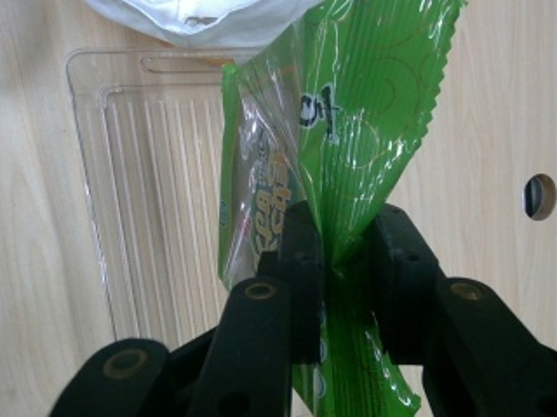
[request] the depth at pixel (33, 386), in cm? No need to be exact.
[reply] Approximately 27 centimeters
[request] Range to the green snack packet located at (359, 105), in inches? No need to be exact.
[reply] Approximately 3 inches
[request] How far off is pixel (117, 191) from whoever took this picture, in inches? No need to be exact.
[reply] Approximately 11 inches
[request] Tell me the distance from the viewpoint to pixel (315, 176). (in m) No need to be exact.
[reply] Approximately 0.09 meters
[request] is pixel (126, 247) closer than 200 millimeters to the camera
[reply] No
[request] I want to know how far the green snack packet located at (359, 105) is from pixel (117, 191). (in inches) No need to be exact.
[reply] Approximately 9 inches
